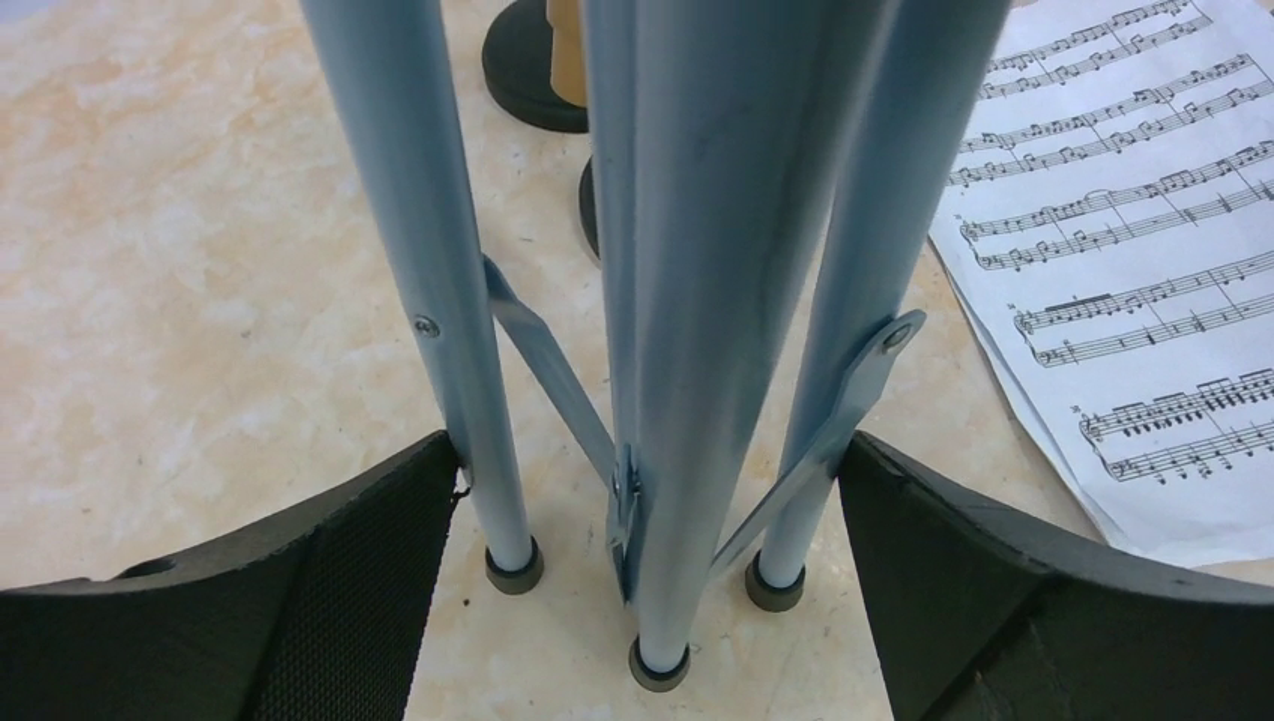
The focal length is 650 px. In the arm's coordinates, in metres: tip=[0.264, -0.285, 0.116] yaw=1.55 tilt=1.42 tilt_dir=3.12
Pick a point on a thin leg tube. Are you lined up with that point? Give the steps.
Thin leg tube: pixel (944, 36)
Going straight down, the gripper lands at: (648, 558)
Error right in the picture ≈ 0.033 m
Error up in the picture ≈ 0.005 m
Picture right, in the arm's axes = (cos(yaw), sin(yaw)) = (cos(1.55), sin(1.55)) = (0.021, 1.000)
Picture up, in the arm's axes = (-sin(yaw), cos(yaw)) = (-1.000, 0.021)
Move = error right * picture right + error up * picture up = 0.033 * (0.021, 1.000) + 0.005 * (-1.000, 0.021) = (-0.004, 0.033) m
Target = tip + move = (0.264, -0.285) + (-0.004, 0.033) = (0.260, -0.252) m
Length of the move = sqrt((-0.004)^2 + 0.033^2) = 0.033 m
Lined up (within 0.02 m)? 0.033 >= 0.02, so no
